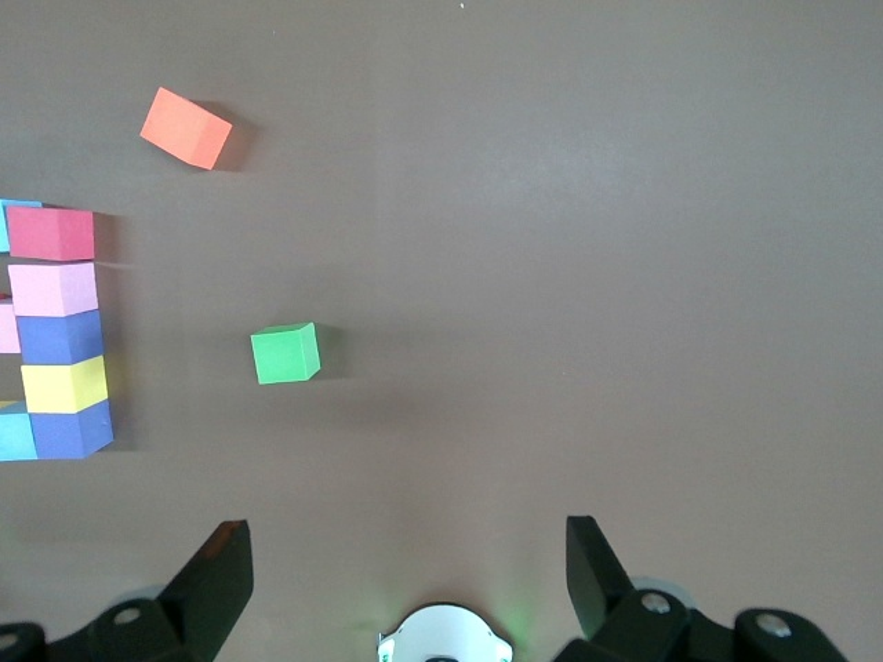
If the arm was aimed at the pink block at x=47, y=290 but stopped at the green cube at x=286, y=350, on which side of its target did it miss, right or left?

right

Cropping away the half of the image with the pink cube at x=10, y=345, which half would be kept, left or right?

right

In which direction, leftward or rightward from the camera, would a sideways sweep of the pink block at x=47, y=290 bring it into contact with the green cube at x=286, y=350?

rightward

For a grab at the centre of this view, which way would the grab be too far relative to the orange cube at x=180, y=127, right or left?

right

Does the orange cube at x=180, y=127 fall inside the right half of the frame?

no

